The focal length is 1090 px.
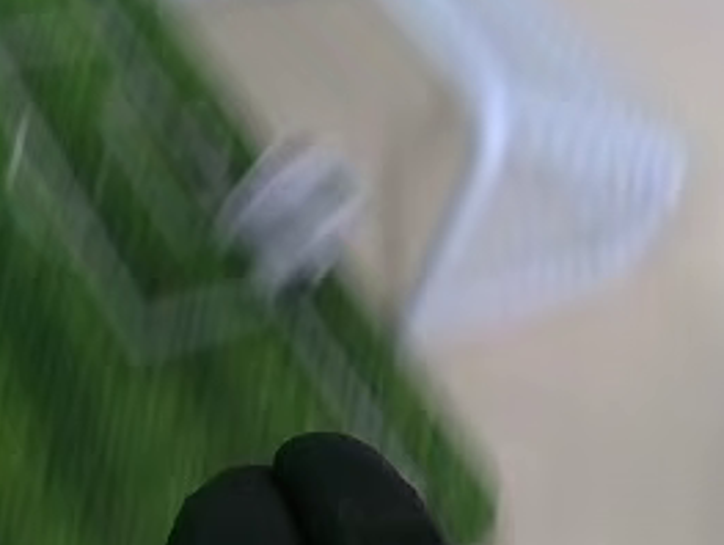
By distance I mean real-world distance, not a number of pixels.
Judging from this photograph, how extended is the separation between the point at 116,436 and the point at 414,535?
0.119 meters

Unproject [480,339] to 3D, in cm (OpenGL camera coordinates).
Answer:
(2.3, -1.4, -21.8)

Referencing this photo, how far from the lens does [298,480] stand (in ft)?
0.263

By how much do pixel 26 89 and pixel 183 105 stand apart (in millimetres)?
34

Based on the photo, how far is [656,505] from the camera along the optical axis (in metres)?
0.204

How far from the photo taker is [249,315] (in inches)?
8.13

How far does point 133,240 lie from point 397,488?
0.466 feet

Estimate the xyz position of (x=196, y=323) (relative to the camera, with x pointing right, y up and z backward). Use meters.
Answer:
(-0.031, -0.010, -0.203)

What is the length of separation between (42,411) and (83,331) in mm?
19

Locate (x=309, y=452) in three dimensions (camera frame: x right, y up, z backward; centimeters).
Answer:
(-0.4, -1.4, -8.4)

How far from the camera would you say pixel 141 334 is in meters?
0.198

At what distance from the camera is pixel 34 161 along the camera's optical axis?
22.0cm

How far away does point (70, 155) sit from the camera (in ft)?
0.732

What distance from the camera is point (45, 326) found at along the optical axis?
0.639ft

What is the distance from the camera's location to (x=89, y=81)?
0.781 feet

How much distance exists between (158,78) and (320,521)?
0.601 ft

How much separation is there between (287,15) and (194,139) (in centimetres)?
5.1

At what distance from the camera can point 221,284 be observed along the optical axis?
210mm
